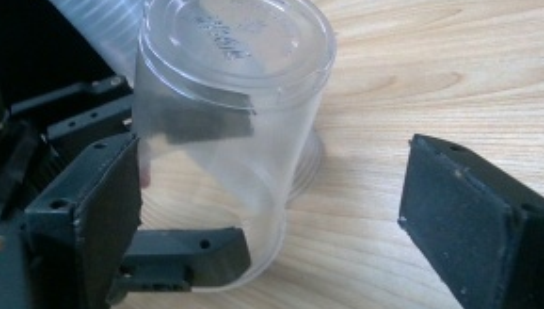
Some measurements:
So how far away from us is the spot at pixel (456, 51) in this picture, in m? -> Somewhere near 0.266 meters.
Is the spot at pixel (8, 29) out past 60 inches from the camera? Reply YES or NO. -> NO
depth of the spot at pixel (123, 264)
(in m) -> The camera is 0.124 meters from the spot at pixel (123, 264).
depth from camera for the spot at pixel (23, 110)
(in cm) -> About 17.2 centimeters from the camera.
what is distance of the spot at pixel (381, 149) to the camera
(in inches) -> The depth is 9.8 inches.
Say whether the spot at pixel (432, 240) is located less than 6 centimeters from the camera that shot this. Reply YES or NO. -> NO
